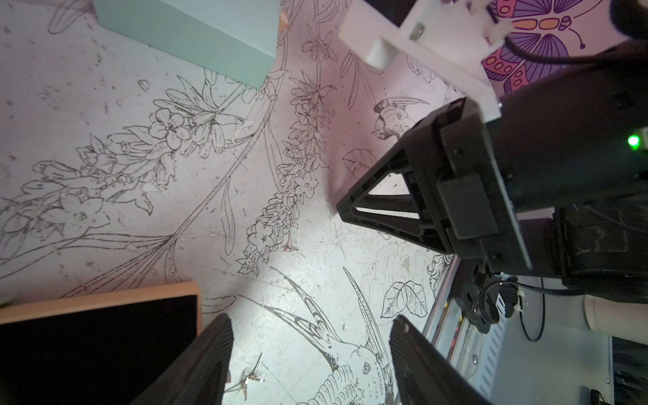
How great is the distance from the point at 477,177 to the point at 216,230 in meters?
0.139

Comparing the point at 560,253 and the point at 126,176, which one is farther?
the point at 560,253

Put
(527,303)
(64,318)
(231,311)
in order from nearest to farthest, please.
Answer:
(64,318) < (231,311) < (527,303)

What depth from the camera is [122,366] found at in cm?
9.6

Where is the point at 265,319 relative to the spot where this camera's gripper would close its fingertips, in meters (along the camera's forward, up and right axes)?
(0.055, -0.024, -0.031)

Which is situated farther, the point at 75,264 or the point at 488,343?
the point at 488,343

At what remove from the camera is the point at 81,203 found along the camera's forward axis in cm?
11.3

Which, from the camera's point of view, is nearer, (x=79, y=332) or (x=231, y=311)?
(x=79, y=332)

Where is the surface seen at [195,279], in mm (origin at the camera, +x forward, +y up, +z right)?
(133, -44, -69)

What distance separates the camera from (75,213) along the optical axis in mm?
111

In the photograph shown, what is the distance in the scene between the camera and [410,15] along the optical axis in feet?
0.352

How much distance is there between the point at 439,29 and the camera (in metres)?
0.112

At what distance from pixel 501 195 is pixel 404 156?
5.2 centimetres

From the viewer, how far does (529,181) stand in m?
0.100

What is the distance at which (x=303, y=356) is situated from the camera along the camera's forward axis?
0.523ft

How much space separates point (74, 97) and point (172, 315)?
0.383ft

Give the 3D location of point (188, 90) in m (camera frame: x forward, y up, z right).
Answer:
(0.147, 0.065, -0.080)

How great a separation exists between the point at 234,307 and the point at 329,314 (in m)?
0.073

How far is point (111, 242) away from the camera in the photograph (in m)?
0.116

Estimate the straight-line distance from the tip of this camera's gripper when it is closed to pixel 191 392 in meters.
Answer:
0.046

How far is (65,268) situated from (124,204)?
0.035m

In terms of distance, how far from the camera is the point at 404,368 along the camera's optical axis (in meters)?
0.083

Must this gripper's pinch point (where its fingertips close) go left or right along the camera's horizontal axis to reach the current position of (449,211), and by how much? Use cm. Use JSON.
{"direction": "right", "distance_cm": 6.0}

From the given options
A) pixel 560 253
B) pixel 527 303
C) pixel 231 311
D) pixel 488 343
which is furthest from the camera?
pixel 527 303

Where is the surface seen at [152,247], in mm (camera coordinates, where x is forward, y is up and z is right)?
(125, -25, -88)

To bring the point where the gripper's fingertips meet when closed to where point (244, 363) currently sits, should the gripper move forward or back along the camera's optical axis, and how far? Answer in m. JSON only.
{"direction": "forward", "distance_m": 0.044}

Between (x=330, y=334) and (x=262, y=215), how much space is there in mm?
100
